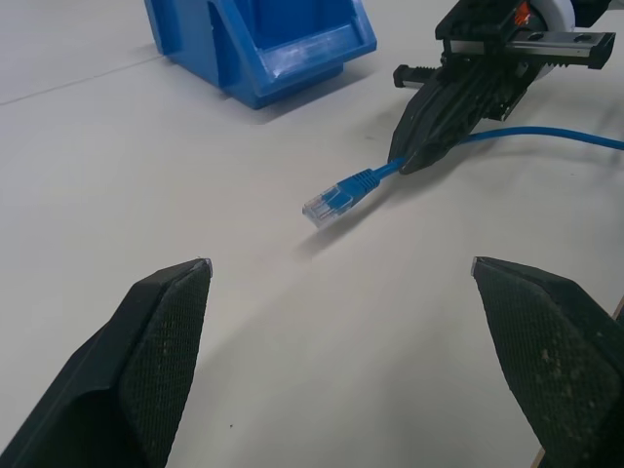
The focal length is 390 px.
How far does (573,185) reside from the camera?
0.228 meters

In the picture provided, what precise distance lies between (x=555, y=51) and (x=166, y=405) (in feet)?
0.728

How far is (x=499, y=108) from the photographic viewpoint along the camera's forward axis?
0.216 meters

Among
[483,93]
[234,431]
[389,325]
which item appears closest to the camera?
[234,431]

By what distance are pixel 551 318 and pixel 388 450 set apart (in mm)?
80

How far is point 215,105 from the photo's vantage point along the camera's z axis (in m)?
0.288

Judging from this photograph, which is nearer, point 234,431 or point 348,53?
point 234,431

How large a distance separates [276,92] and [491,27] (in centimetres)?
15.0

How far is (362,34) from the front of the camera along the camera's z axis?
0.292 m

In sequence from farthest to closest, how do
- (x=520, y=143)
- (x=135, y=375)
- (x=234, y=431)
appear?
(x=520, y=143) → (x=234, y=431) → (x=135, y=375)

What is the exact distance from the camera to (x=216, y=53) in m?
0.266

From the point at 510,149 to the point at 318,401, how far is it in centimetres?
20.8

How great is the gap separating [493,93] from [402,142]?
5.8cm

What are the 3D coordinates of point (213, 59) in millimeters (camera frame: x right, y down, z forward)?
(-71, -127, 273)

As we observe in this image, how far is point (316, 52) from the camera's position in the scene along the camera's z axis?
0.271 metres

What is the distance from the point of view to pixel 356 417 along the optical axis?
0.134m

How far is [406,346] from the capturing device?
0.150 m

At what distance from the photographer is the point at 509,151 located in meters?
0.250

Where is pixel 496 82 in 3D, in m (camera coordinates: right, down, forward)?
(0.100, -0.084, 0.206)

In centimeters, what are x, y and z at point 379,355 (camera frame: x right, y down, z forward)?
(2.6, 4.7, 15.0)

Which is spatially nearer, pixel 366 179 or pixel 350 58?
pixel 366 179

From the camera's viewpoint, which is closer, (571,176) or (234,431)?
(234,431)

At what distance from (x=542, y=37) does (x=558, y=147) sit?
0.090 m
